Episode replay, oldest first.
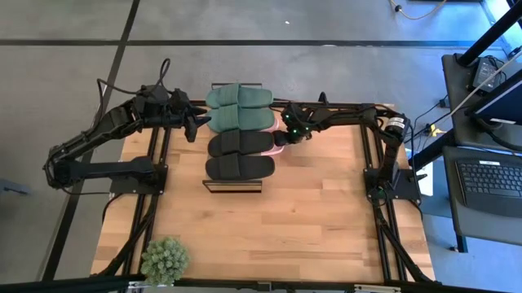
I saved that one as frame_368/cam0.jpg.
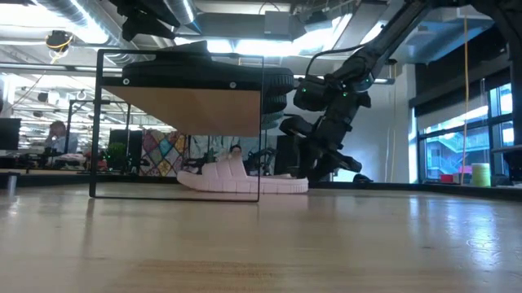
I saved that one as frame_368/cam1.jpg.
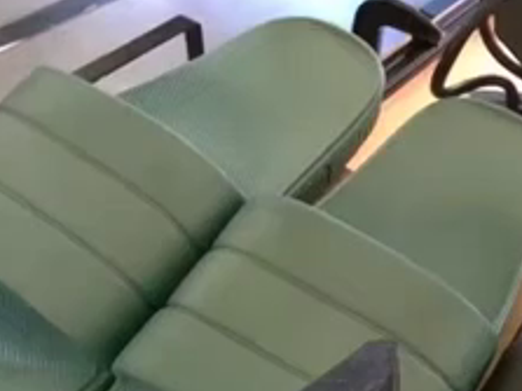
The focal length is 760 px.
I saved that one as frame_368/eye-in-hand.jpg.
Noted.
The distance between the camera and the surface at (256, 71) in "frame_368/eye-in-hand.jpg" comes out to 32.0 cm.
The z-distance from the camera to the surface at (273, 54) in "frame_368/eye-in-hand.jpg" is 32.7 cm.
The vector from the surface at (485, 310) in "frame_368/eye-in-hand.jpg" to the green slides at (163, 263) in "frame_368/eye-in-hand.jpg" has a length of 10.4 cm.
